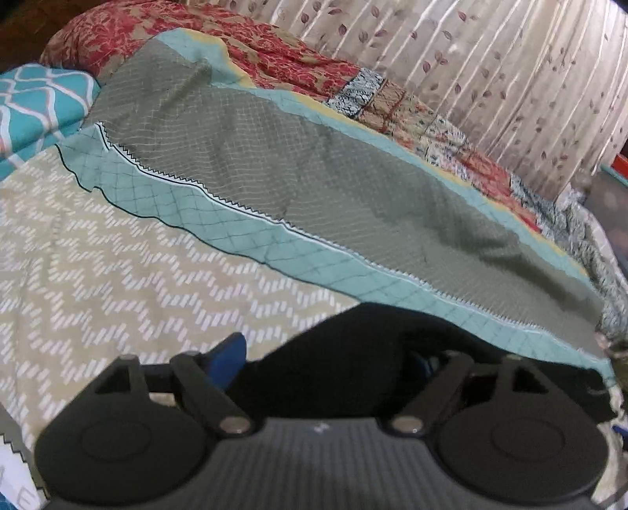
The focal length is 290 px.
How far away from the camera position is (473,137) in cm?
97.7

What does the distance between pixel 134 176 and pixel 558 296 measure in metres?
0.87

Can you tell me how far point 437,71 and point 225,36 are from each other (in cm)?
74.3

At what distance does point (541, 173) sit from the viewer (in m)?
0.99

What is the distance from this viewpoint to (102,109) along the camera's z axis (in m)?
0.35

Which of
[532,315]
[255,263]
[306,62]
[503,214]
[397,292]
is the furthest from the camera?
[306,62]

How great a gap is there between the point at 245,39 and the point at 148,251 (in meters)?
0.69

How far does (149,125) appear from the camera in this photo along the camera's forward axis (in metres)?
0.38

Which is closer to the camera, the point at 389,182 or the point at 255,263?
the point at 255,263

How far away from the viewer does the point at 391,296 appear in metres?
0.37

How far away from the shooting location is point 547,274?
515 mm

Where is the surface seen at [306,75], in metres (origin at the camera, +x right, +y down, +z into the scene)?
(-0.042, -0.505, 0.649)

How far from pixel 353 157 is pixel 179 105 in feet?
1.06

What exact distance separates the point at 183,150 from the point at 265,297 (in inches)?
11.32

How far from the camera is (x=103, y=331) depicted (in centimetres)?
18.8

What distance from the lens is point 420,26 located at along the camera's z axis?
722 mm

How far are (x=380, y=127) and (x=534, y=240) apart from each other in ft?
1.50

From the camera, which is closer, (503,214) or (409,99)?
(503,214)

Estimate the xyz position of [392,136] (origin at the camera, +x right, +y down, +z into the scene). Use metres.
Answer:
(0.160, -0.300, 0.609)

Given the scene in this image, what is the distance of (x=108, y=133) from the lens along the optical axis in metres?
0.34

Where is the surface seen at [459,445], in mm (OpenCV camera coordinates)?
(29, 38, 48)

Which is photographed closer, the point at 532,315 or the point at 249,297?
the point at 249,297

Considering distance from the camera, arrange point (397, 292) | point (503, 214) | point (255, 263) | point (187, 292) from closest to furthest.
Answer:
1. point (187, 292)
2. point (255, 263)
3. point (397, 292)
4. point (503, 214)
